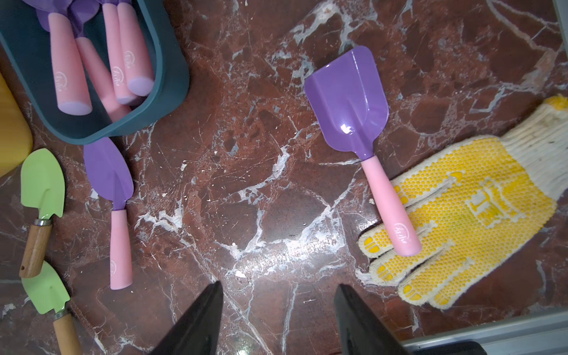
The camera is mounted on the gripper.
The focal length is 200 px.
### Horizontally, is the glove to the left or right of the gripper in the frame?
Right.

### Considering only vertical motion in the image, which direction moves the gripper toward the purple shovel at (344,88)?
Up.

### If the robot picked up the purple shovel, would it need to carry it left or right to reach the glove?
Right.

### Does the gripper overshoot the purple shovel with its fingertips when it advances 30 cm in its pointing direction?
Yes.

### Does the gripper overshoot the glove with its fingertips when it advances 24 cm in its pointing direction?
Yes.

